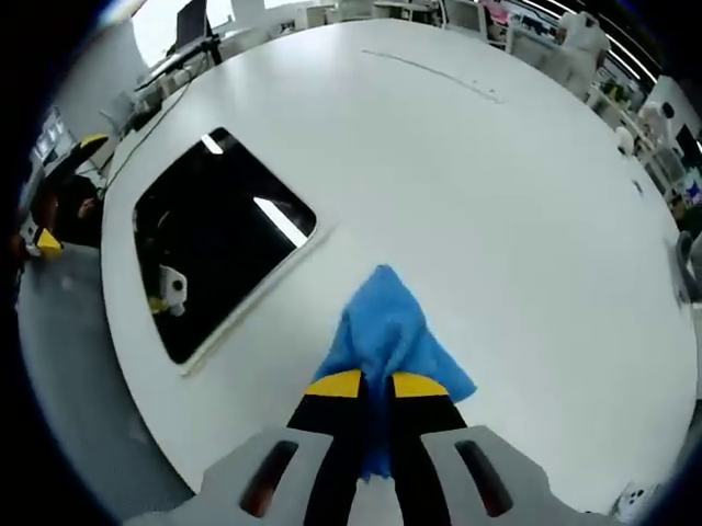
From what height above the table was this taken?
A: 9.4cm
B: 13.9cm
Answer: B
